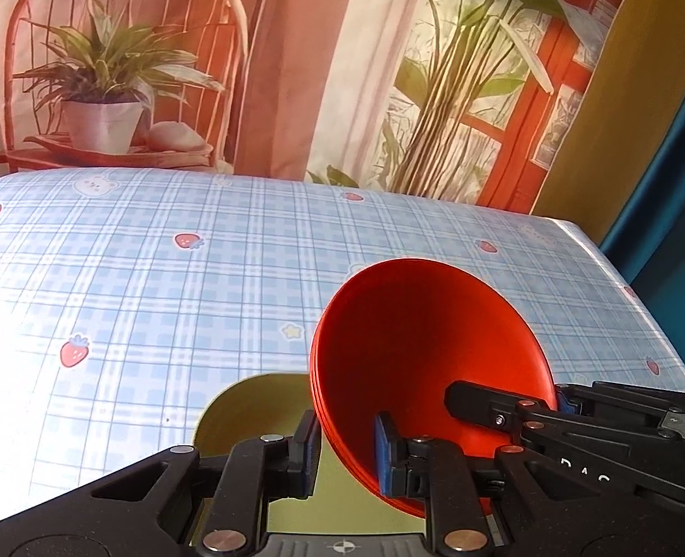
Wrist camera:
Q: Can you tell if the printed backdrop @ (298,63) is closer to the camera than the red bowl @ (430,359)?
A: No
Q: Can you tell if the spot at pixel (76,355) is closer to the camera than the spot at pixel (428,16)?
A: Yes
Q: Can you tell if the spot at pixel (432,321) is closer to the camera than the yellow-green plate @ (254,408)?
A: Yes
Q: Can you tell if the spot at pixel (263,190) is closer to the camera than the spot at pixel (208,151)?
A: Yes
